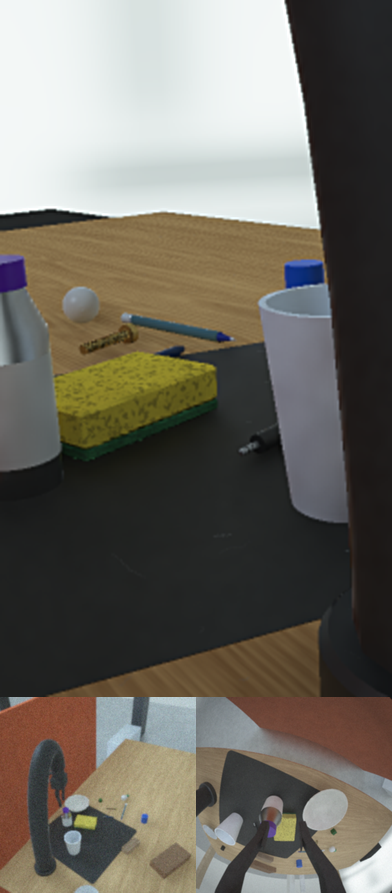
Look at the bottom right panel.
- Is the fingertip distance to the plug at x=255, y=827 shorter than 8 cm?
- Nope
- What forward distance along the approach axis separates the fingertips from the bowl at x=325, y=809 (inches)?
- Around 4 in forward.
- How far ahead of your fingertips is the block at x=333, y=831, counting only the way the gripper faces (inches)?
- 4 in in the pointing direction.
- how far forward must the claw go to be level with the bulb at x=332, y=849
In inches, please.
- About 4 in along the axis.
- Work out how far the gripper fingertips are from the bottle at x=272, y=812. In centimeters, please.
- 4 cm from the fingertips.
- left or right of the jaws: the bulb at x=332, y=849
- Hmm, right.
